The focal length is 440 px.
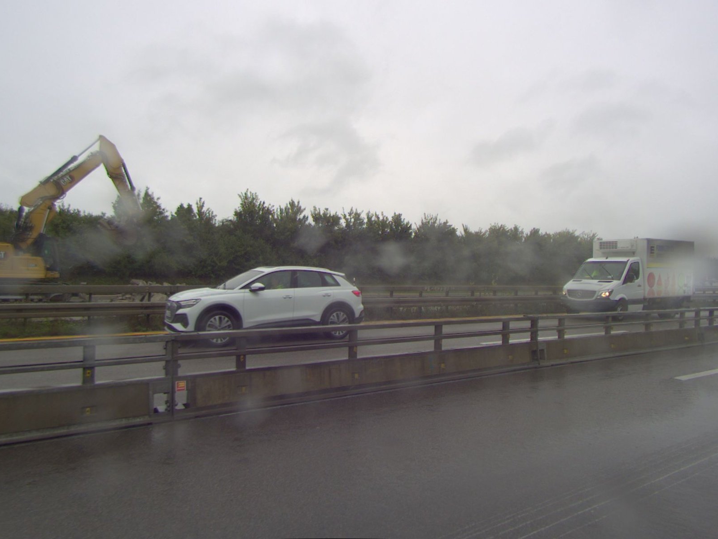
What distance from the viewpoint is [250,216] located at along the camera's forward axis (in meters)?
39.8

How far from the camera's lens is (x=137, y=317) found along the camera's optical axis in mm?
11562

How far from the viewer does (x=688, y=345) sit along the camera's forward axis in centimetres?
1142

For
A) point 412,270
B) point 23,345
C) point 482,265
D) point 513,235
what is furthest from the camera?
point 513,235

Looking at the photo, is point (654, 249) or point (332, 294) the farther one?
point (654, 249)

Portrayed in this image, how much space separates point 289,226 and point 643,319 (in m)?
34.4

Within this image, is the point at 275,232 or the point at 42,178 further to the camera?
the point at 275,232

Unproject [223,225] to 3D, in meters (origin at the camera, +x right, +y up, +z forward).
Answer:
(-12.50, 3.89, 40.15)

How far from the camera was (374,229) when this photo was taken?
1835 inches

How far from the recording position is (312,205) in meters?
44.1

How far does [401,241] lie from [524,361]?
42.4m

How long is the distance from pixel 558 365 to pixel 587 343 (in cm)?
106

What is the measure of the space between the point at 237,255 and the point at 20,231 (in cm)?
1845

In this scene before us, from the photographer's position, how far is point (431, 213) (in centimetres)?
5134

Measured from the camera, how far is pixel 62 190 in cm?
2135

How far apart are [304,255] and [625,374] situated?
115 ft

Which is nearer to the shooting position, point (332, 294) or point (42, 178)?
point (332, 294)

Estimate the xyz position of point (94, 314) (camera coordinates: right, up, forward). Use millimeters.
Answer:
(-6771, -1109, 10973)

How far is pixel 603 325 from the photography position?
8.99 meters

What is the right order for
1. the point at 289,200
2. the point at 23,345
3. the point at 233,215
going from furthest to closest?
1. the point at 289,200
2. the point at 233,215
3. the point at 23,345

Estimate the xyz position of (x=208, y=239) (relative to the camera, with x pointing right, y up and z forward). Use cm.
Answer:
(-1288, 249, 3722)

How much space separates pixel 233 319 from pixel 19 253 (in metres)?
16.6

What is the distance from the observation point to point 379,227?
47887mm
